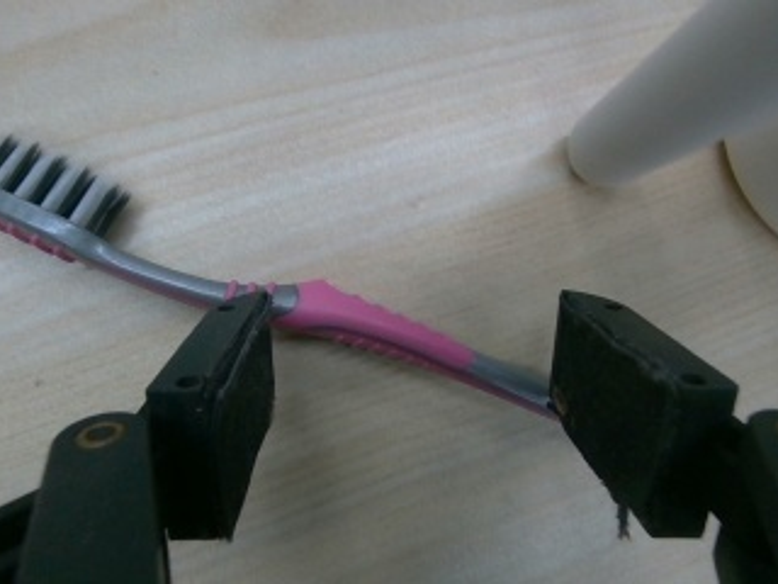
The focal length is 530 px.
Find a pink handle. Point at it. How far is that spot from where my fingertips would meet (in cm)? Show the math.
Where the fingertips would meet: at (420, 322), depth ≈ 11.2 cm
Pink handle: at (334, 315), depth ≈ 11.0 cm
Ahead = object depth - fingertip depth = 11.0 - 11.2 = -0.2 cm
Right of the fingertips ≈ -1.8 cm
Down from the fingertips ≈ -0.2 cm
Distance = sqrt(ahead^2 + right^2 + down^2) = sqrt((-0.2)^2 + (-1.8)^2 + (-0.2)^2) = 1.8 cm
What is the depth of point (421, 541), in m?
0.115
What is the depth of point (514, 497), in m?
0.118
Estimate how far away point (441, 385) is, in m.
0.118
